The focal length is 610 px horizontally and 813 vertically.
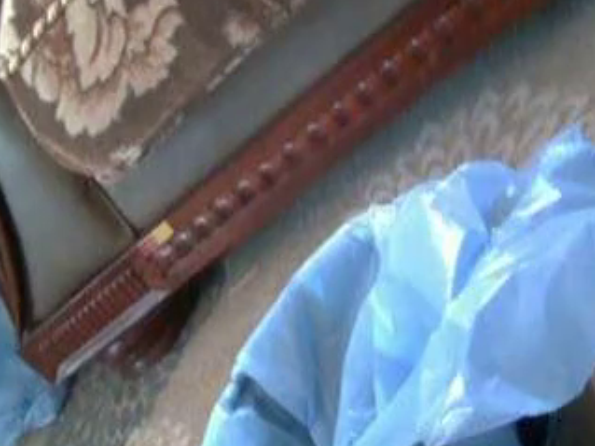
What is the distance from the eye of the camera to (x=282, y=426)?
344 millimetres

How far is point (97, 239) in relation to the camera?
92.5cm

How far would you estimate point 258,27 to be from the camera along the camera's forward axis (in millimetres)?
688

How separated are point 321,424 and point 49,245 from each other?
692mm

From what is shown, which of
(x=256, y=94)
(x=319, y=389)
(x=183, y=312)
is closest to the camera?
(x=319, y=389)

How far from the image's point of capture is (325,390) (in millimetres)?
344

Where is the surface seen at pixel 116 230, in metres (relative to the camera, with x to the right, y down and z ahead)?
(-0.254, 0.010, 0.921)

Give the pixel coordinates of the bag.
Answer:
(487, 312)

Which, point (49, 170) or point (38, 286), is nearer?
point (49, 170)

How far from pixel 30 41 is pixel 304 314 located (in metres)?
0.511

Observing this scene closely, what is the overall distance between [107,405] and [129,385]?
2.13 inches

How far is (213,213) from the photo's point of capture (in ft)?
2.921

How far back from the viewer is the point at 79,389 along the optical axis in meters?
1.208

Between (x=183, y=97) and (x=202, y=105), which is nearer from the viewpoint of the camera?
(x=183, y=97)

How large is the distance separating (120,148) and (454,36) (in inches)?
16.43

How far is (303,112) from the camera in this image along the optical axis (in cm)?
81.9

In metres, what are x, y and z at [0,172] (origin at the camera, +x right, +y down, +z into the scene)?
(-0.387, -0.048, 0.877)

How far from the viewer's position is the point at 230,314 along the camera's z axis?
0.981m
